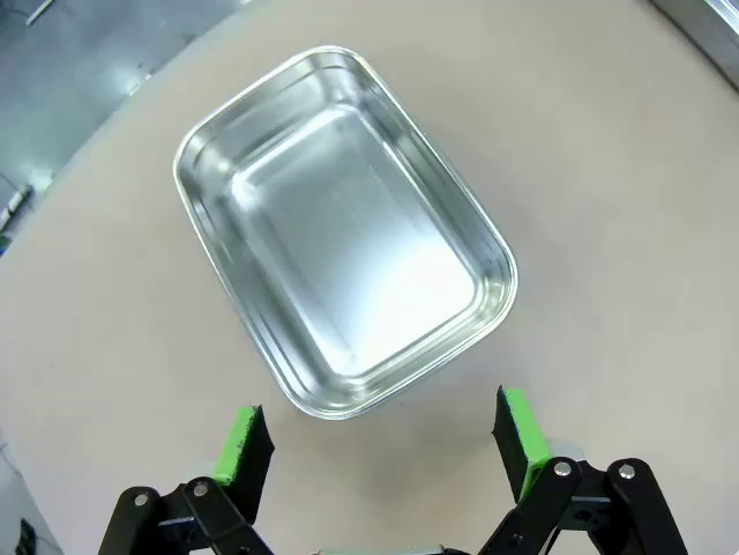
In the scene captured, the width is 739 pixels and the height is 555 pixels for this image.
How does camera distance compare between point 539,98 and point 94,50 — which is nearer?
point 539,98

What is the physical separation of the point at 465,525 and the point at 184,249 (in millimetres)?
262

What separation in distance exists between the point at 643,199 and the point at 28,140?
238.7 cm

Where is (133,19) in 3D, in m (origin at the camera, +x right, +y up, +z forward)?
(-1.140, 1.273, 1.499)

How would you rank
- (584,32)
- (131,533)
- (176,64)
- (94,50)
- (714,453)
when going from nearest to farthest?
(131,533)
(714,453)
(584,32)
(176,64)
(94,50)

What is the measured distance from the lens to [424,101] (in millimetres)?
263

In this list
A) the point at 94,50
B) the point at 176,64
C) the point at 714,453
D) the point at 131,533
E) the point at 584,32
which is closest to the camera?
the point at 131,533

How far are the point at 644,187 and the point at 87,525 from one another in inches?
20.22

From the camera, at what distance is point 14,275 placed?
0.991ft

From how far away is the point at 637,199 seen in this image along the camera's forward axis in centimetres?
23.6

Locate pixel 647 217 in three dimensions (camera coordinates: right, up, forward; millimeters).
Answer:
(183, 44, 233)

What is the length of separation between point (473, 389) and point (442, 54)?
22.7 cm

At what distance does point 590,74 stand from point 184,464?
403 mm

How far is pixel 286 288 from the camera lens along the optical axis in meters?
0.260

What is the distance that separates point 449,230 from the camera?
24.9 cm

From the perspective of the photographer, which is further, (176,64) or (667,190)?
(176,64)

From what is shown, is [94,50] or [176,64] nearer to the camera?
[176,64]

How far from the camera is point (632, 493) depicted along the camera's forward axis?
7.6 cm

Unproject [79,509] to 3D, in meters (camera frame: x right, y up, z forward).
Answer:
(-0.255, -0.197, 0.265)

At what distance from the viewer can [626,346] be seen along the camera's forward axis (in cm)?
22.7

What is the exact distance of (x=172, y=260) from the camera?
27.4 cm

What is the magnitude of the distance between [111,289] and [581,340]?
1.089 ft

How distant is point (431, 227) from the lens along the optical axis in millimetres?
252
